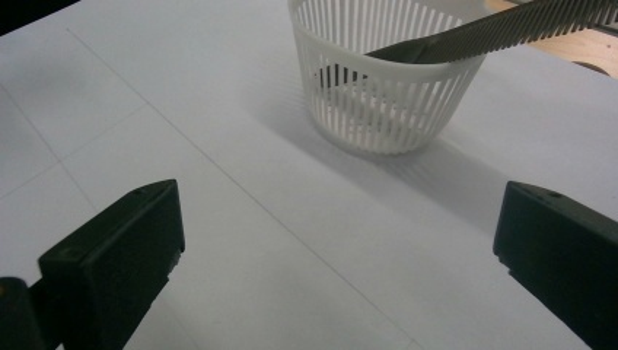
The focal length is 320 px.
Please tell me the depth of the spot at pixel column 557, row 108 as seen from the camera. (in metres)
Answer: roughly 0.273 m
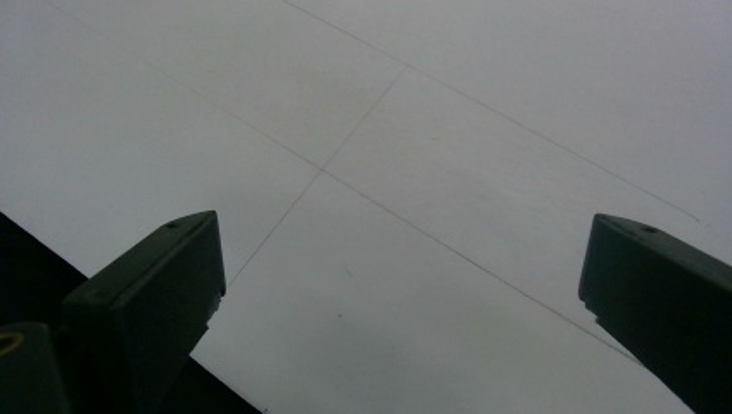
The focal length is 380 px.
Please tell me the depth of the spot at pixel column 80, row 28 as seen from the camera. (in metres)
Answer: roughly 0.233 m
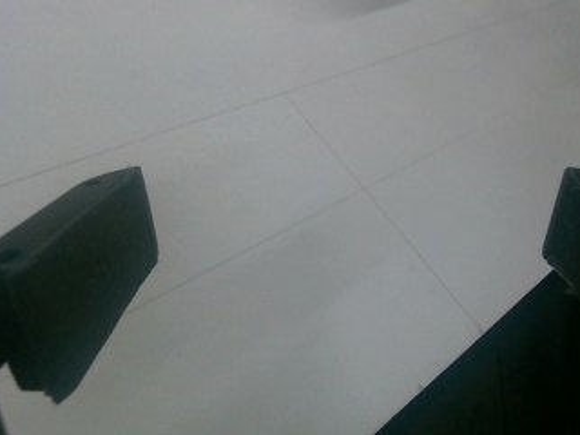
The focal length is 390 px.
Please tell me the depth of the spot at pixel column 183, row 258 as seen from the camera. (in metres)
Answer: roughly 0.206 m
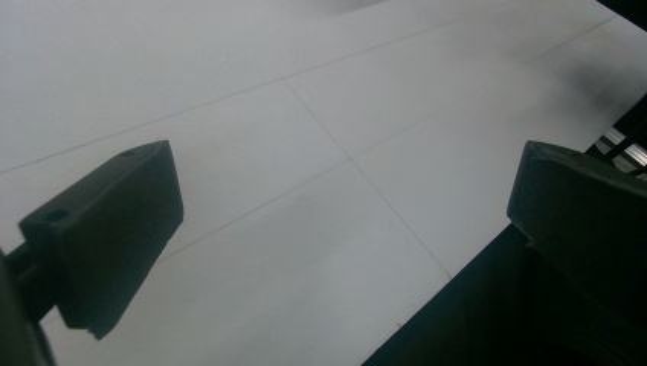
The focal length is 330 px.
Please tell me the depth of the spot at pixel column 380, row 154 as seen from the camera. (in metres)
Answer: roughly 0.258 m
